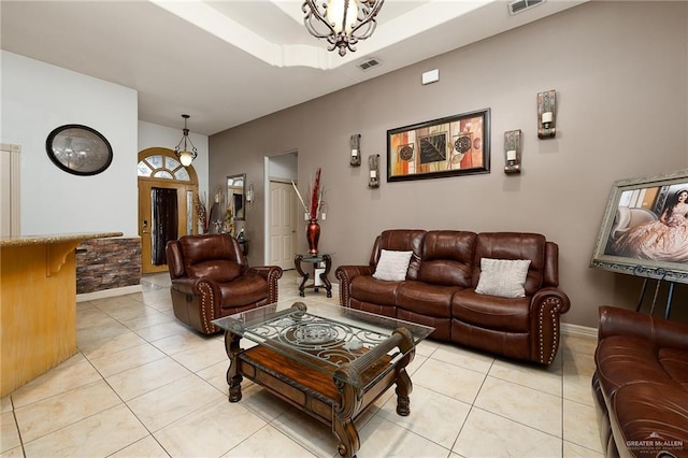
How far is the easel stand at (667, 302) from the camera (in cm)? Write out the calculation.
Opposite edges: (659, 279), (651, 314)
Actual size ≈ 24.2 cm
Size in pixels = √((659 - 651)² + (314 - 279)²) = 36 px
Focal length ≈ 290 px
Distance from the camera = focal length · actual size / size in pixels = 290 · 24.2 / 36 = 194.9 cm
